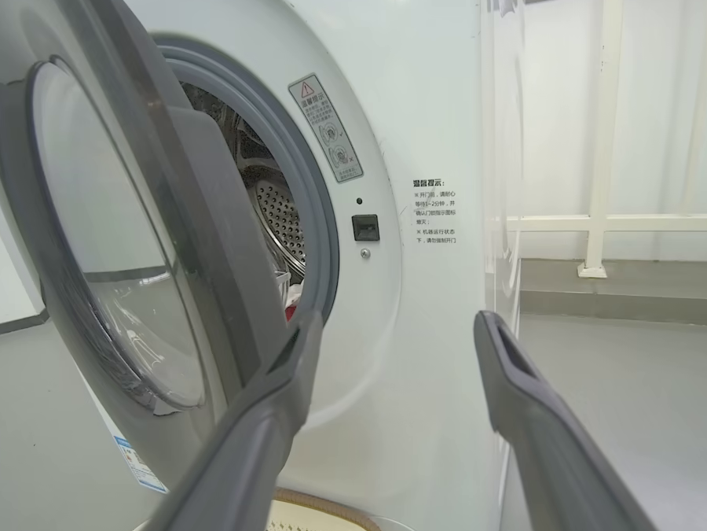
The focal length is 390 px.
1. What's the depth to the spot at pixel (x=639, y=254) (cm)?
116.8
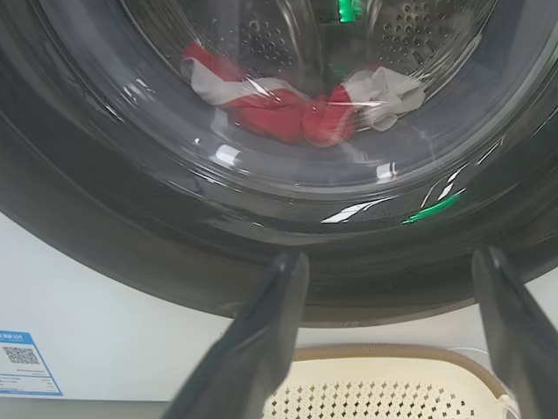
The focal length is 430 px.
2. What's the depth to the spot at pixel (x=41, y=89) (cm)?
29.1
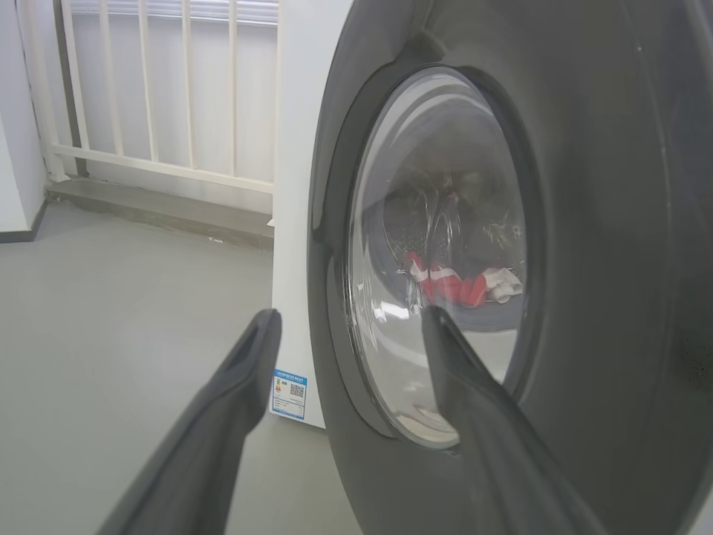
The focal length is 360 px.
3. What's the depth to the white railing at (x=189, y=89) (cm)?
139.5
